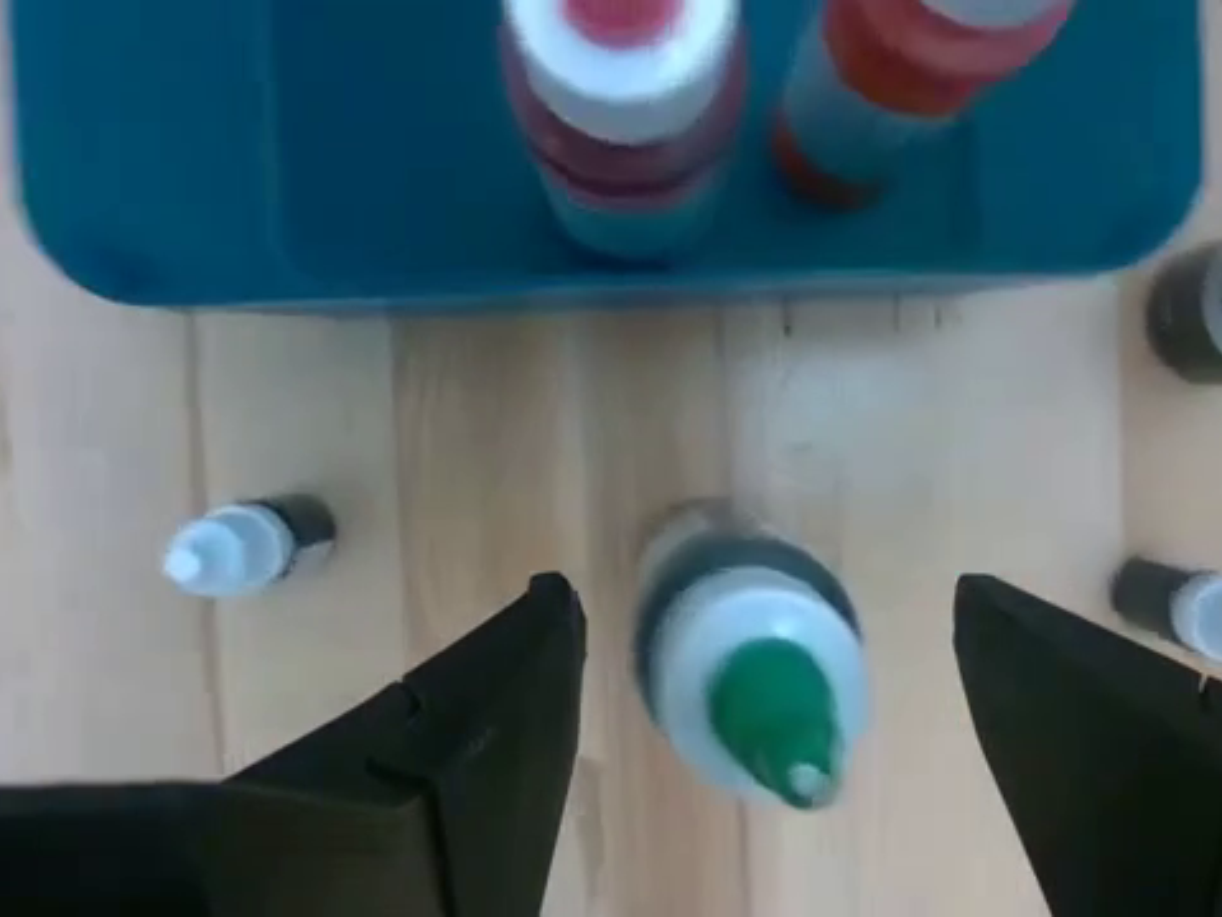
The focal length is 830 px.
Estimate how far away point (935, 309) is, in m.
0.199
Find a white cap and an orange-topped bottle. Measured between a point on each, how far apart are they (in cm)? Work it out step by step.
White cap: at (227, 551), depth ≈ 15.2 cm
Orange-topped bottle: at (897, 62), depth ≈ 12.2 cm
Gap in the image plane ≈ 13.9 cm
Depth gap = 15.2 - 12.2 = 3.0 cm
Total distance = √(gap in the image plane² + depth gap²) = √(13.9² + 3.0²) = 14.2 cm
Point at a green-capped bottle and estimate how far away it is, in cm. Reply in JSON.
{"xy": [749, 653], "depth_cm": 10.0}
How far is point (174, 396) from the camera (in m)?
0.190
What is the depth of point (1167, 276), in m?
0.198
